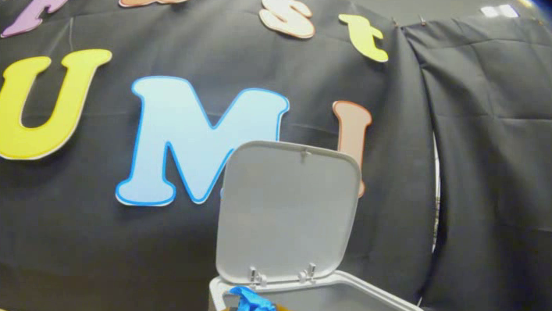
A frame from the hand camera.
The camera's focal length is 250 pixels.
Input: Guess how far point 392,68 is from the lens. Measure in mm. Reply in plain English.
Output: Relative to the camera, point 392,68 sits at a depth of 944 mm.
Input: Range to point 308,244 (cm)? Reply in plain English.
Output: From the lens, point 308,244 is about 34.9 cm away.
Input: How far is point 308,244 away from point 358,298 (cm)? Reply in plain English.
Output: Going straight from point 308,244 to point 358,298 covers 12.1 cm.
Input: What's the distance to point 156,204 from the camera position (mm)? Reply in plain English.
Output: The depth of point 156,204 is 473 mm.
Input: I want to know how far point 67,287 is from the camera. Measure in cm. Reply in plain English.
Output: Point 67,287 lies at roughly 34.5 cm from the camera.
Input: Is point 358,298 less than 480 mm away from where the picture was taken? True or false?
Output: True.
